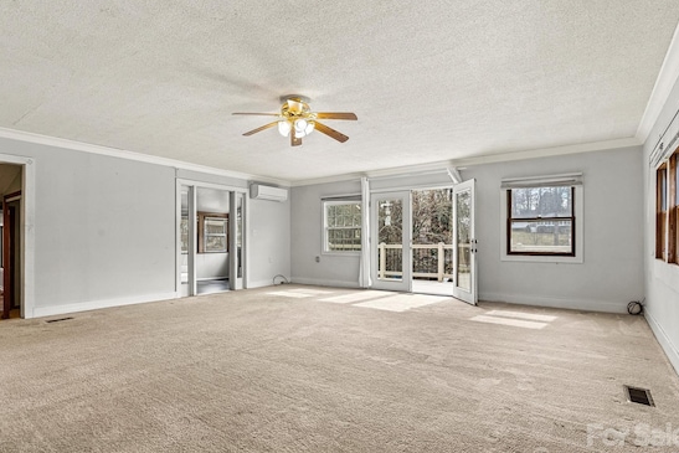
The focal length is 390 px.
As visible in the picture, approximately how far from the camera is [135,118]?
4321 millimetres

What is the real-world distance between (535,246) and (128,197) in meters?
6.43

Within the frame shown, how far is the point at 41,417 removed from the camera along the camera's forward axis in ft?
6.98

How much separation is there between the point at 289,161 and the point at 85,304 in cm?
385

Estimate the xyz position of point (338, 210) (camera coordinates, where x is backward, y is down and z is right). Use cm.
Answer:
(-858, -35, -4)

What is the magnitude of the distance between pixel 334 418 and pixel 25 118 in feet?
15.4

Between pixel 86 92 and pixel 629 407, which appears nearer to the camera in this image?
pixel 629 407

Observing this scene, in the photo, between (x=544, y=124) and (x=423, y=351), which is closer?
(x=423, y=351)

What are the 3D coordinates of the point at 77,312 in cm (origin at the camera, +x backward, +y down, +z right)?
(-529, 120, -369)

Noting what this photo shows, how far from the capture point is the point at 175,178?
22.1 feet

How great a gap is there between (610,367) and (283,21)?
11.6ft

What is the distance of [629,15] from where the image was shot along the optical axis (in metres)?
2.51

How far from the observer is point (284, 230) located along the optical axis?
9058 mm

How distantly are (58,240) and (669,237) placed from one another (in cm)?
701

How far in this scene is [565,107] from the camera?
13.9 ft

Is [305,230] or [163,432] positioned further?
[305,230]

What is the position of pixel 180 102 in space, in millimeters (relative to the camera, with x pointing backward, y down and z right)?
(-3840, -1240, -1591)

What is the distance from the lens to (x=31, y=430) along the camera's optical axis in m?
1.98

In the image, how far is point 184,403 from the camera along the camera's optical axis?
2349mm

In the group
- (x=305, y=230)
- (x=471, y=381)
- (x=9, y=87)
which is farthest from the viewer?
(x=305, y=230)

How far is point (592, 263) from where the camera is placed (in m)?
5.77

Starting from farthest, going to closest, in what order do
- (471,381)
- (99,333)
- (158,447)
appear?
(99,333) → (471,381) → (158,447)

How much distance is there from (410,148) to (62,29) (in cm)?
454
